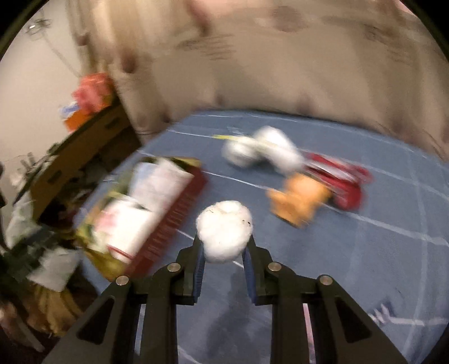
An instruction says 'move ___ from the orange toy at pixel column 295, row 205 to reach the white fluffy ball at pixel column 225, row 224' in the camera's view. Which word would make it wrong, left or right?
right

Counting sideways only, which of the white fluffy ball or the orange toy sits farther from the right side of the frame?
the white fluffy ball

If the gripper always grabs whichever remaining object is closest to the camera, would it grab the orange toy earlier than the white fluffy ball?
no

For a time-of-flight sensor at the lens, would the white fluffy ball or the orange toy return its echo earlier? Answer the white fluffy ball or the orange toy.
the white fluffy ball

